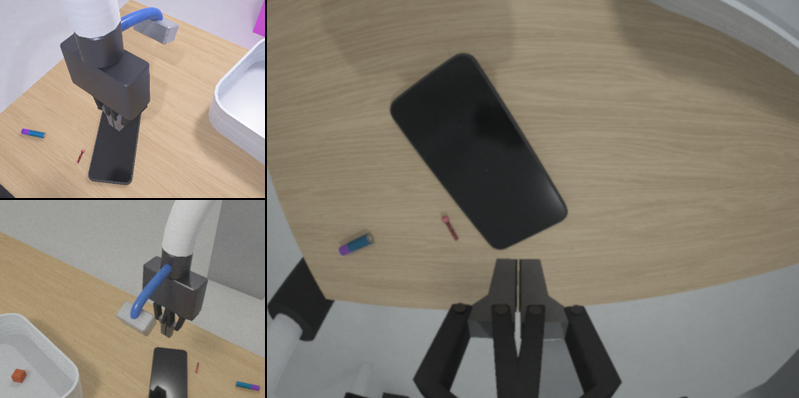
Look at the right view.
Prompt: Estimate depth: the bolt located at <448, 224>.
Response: Approximately 9in.

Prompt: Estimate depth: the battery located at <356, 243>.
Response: Approximately 9in.

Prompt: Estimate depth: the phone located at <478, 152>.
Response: Approximately 8in.

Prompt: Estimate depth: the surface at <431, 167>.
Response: Approximately 8in.

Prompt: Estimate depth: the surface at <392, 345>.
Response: Approximately 63in.

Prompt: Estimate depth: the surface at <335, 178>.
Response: Approximately 8in.

